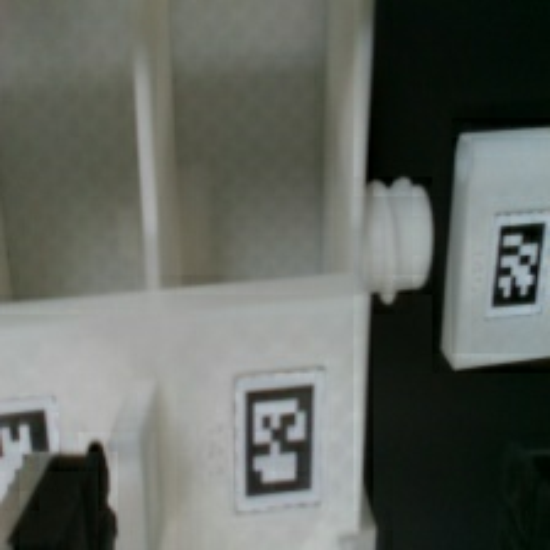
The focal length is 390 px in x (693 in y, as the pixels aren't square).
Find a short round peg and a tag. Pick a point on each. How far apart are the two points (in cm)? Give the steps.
Short round peg: at (394, 239), depth ≈ 13.1 cm
Tag: at (278, 443), depth ≈ 12.7 cm
Difference across the image ≈ 5.4 cm
Depth difference = 13.1 − 12.7 = 0.4 cm
Distance = √(difference across the image² + depth difference²) = √(5.4² + 0.4²) = 5.4 cm
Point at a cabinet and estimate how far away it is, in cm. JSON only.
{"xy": [222, 320], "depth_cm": 11.9}
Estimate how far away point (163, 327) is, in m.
0.12
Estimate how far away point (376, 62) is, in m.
0.15
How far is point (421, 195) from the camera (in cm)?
13.3
